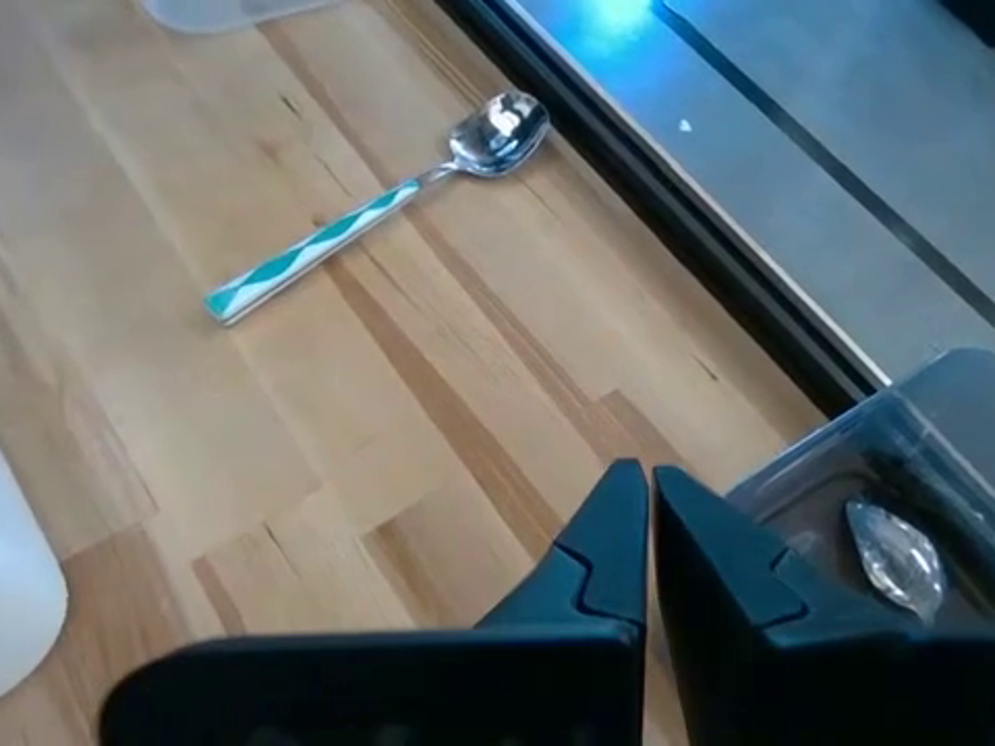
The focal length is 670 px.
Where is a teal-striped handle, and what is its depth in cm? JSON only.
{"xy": [251, 287], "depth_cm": 25.2}
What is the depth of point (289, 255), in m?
0.263
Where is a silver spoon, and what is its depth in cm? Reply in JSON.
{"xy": [496, 137], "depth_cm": 31.2}
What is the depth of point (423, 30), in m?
0.360
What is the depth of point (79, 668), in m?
0.191
